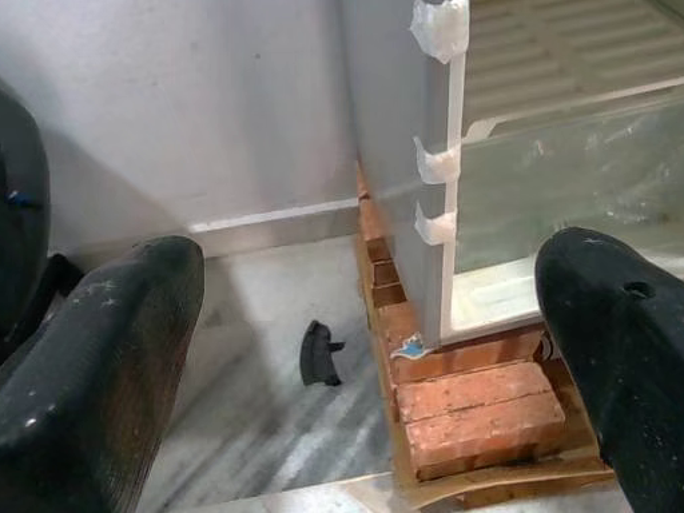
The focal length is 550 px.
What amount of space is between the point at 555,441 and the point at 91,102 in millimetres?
855

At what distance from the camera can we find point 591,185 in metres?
0.657

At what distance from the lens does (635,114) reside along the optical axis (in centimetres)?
57.0

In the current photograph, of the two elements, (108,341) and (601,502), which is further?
(601,502)

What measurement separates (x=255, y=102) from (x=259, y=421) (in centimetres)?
52.0

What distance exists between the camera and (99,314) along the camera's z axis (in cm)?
6.7

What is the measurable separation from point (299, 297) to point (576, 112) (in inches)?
24.11

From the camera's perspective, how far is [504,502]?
29.97 inches

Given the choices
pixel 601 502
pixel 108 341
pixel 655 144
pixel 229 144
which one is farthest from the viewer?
pixel 229 144

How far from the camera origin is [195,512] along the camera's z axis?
2.651 ft

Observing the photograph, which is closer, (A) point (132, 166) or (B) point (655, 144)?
(B) point (655, 144)

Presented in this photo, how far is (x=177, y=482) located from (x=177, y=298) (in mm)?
855

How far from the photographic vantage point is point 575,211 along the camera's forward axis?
691 millimetres

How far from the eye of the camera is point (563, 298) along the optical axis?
89 mm

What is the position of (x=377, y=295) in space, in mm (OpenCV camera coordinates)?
(61, 68, 953)

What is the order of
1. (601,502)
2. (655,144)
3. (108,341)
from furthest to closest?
(601,502)
(655,144)
(108,341)

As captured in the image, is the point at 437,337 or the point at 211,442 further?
the point at 211,442

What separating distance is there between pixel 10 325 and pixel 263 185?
21.33 inches

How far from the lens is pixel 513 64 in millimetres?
596

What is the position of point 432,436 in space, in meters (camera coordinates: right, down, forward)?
(0.116, 0.232, 0.711)

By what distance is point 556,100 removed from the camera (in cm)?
54.8

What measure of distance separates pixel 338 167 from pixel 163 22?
0.383m

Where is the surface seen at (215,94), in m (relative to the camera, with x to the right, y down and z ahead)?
(-0.205, -0.263, 0.865)
